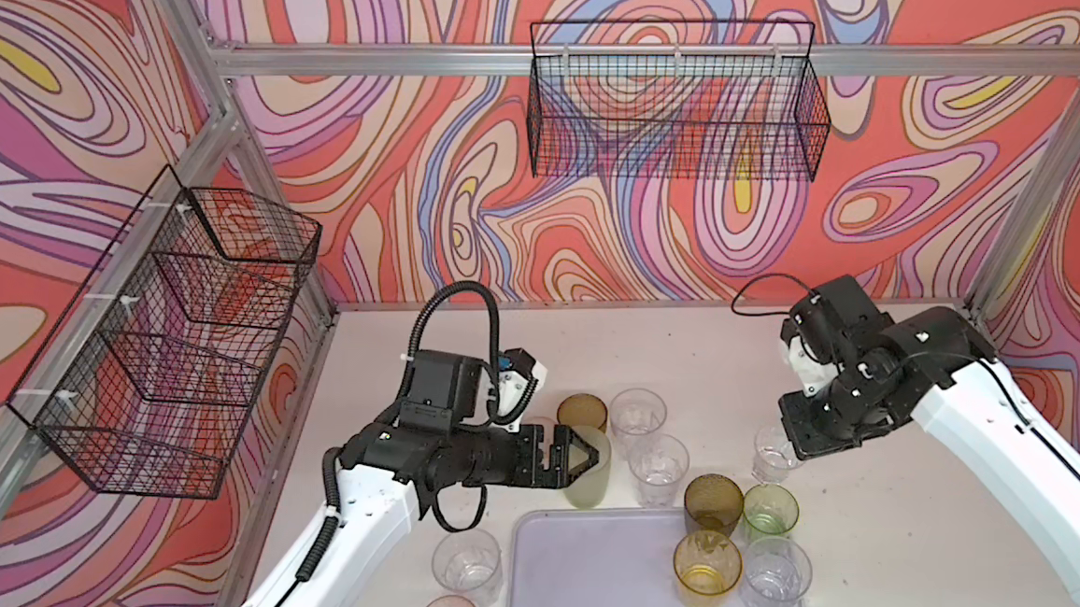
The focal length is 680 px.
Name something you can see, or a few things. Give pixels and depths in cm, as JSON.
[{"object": "yellow smooth cup", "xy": [706, 565], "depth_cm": 91.6}]
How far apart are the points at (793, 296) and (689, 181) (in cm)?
31.2
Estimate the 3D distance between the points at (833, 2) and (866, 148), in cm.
22.6
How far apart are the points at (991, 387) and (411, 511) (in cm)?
44.9
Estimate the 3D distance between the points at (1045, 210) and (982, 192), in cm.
9.8
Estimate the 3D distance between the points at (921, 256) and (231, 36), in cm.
110.9
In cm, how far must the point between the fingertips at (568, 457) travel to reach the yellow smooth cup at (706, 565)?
26.2
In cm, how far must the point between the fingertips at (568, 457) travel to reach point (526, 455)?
10.7
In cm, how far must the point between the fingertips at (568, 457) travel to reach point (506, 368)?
13.8
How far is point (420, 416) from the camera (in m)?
0.628
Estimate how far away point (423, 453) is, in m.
0.572
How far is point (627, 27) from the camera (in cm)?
91.1
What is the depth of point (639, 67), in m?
0.901
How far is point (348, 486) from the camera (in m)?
0.539
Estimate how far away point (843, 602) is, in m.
0.910
